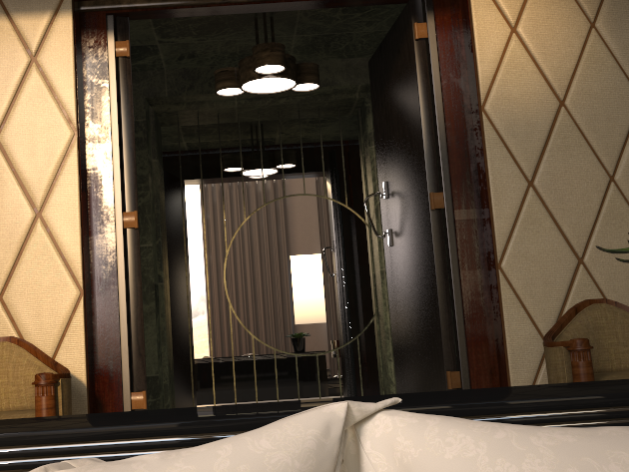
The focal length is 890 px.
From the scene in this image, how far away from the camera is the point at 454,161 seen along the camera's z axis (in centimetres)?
343

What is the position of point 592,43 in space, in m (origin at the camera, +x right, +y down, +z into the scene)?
(1.03, -0.72, 3.39)

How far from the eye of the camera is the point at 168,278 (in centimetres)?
505

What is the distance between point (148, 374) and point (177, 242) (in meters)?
0.82

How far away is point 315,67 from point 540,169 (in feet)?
4.51

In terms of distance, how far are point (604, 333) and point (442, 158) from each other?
867 millimetres

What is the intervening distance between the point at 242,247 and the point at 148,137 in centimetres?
84

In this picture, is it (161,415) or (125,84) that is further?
(125,84)

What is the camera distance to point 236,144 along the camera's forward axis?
204 inches

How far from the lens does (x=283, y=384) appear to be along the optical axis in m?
5.03

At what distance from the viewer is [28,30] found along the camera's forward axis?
3219 mm

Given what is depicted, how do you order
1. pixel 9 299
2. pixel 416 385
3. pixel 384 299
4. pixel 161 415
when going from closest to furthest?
pixel 161 415, pixel 9 299, pixel 416 385, pixel 384 299

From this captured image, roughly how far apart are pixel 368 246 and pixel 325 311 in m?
0.45

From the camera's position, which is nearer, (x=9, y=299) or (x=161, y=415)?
(x=161, y=415)

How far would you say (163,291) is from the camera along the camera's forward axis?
4853 mm

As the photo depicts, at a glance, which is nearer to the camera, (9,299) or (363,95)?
(9,299)

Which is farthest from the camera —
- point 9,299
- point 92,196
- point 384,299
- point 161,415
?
point 384,299

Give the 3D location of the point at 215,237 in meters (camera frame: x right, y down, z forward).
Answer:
(-0.58, 0.01, 5.10)

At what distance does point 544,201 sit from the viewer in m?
3.30

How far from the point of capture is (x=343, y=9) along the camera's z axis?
4.23 metres

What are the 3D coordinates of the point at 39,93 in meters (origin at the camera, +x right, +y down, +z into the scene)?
(-1.02, -0.53, 3.19)

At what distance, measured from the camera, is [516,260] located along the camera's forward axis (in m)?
3.26

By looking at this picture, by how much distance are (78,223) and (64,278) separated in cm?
21
